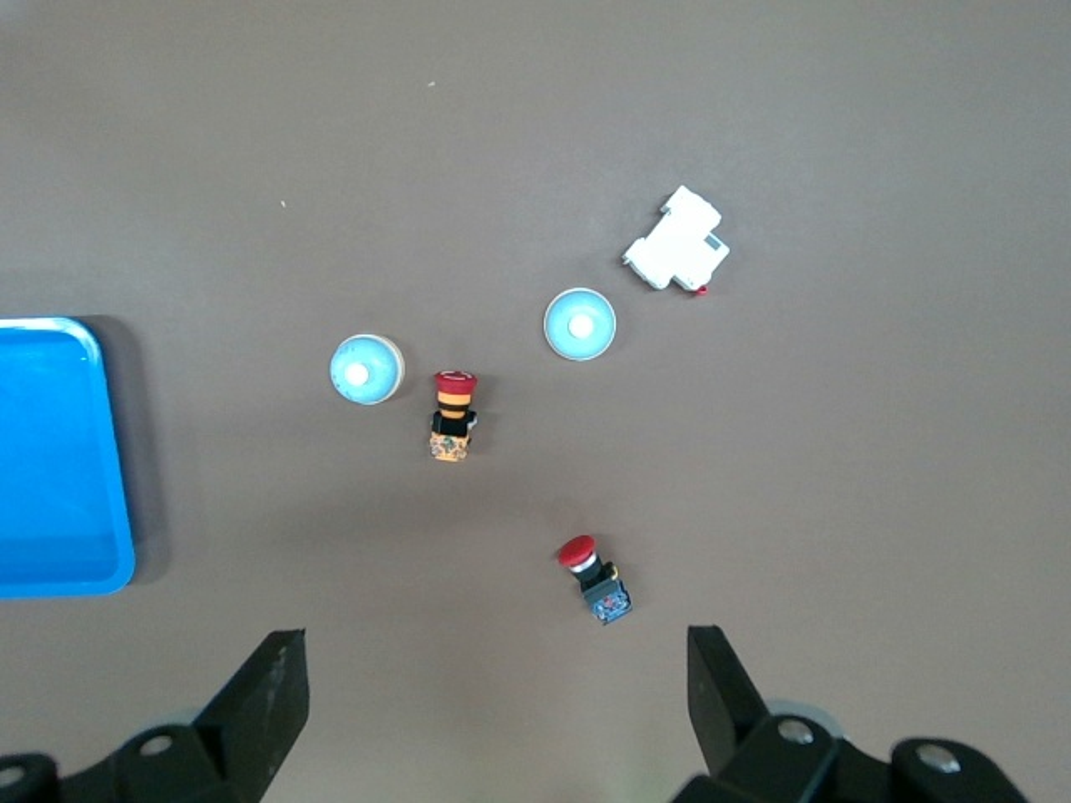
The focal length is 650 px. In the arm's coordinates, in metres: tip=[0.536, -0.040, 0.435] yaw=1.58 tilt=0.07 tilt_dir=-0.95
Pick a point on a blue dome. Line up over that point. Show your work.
Blue dome: at (365, 363)
Spot straight below the gripper: (549, 395)
Gap right in the picture ≈ -0.156 m
Gap up in the picture ≈ 0.035 m
Picture right, in the arm's axes = (cos(yaw), sin(yaw)) = (cos(1.58), sin(1.58)) = (-0.009, 1.000)
Picture up, in the arm's axes = (-sin(yaw), cos(yaw)) = (-1.000, -0.009)
Move = gap right × picture right + gap up × picture up = -0.156 × (-0.009, 1.000) + 0.035 × (-1.000, -0.009) = (-0.034, -0.156) m
New position = tip + move = (0.536, -0.040) + (-0.034, -0.156) = (0.502, -0.196) m
Length of the move = √((-0.034)² + (-0.156)²) = 0.160 m
Lined up before moving (within 0.02 m)? 0.160 ≥ 0.02, so no
